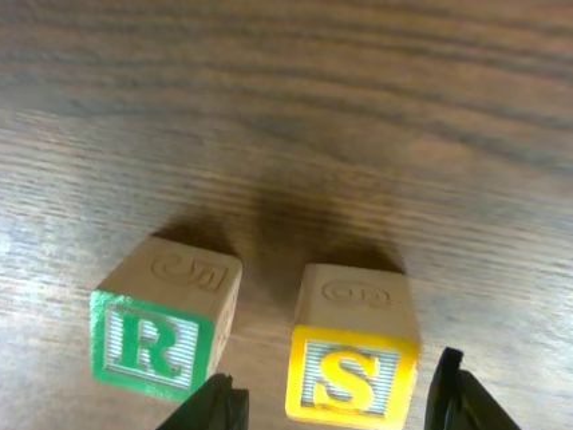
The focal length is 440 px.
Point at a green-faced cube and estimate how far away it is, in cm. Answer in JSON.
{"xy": [162, 303], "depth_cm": 10.4}
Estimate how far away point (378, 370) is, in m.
0.105
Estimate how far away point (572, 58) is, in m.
0.100
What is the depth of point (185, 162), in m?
0.119
